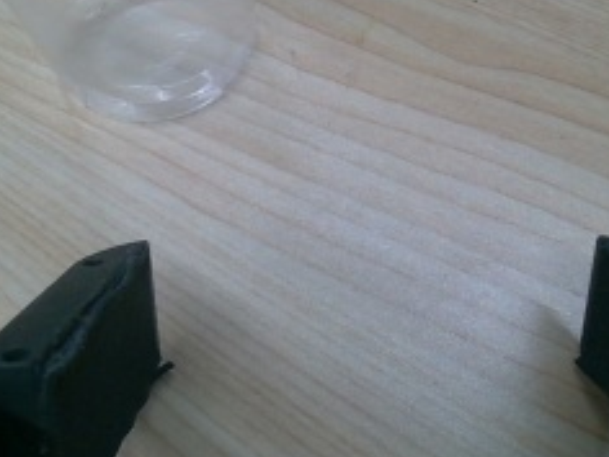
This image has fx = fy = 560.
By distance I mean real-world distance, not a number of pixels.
Prompt: Length of the straight line joining the point at (81, 440) and the point at (107, 213)?
Response: 6.4 centimeters

Prompt: When you look at this picture and think about how far things are from the camera, which would you say is nearer, the point at (81, 440) or the point at (370, 76)?
Response: the point at (81, 440)

Prompt: Range to the point at (349, 336)?
Response: 10.5 centimeters

Prompt: Is the point at (450, 225) more distant from the camera than 20 centimeters?
Response: no

Prompt: Please give distance of the point at (370, 76) from the point at (349, 336).
Response: 6.6 centimeters

Prompt: Depth of the point at (45, 158) from the viewer?
Response: 12.7 centimeters

